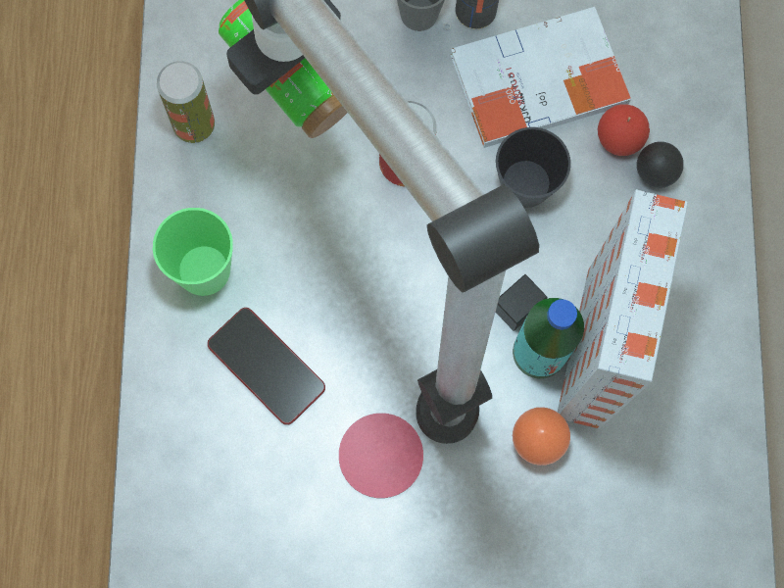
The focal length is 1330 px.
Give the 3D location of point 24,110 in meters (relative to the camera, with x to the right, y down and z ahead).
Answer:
(-0.699, -0.350, 2.526)

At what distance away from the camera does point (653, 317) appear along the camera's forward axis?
4.240 feet

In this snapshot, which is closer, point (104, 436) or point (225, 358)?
point (225, 358)

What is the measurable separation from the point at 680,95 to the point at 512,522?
0.580 meters

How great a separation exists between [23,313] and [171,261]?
37.51 inches

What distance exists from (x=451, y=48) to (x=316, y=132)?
0.365m

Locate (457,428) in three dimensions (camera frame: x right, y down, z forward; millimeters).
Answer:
(75, 156, 1530)

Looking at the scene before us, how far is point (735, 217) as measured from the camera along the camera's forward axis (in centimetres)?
163.7

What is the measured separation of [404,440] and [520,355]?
170 mm

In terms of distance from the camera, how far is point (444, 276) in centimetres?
161.1

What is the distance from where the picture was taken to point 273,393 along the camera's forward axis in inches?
61.57

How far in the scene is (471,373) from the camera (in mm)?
1266

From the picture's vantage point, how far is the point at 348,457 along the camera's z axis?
155.1cm

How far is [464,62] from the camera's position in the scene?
1.663 metres

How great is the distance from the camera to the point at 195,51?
66.16 inches

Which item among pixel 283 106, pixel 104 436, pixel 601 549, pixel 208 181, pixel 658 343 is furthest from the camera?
pixel 104 436

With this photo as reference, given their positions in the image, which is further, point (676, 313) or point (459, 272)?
point (676, 313)
